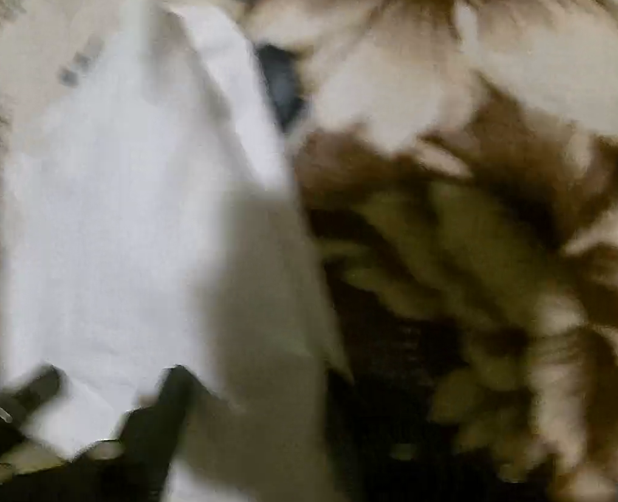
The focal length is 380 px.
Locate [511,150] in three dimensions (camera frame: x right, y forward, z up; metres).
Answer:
(0.056, 0.088, 0.028)

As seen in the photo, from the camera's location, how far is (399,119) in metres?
0.102

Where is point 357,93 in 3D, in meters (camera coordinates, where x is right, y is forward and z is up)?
(0.016, 0.108, 0.049)

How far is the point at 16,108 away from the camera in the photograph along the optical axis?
10.14 inches

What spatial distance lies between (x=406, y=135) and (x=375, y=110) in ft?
0.041

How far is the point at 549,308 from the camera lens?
84 mm

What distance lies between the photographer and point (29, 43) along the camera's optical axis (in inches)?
10.09

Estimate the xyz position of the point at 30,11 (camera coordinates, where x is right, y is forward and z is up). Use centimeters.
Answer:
(-29.0, 26.5, 28.3)

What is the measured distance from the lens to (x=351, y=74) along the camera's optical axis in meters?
0.109

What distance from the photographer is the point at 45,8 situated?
0.797ft

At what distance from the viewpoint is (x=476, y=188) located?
0.307 feet

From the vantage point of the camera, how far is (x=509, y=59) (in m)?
0.084

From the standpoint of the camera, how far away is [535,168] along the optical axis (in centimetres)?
8.5
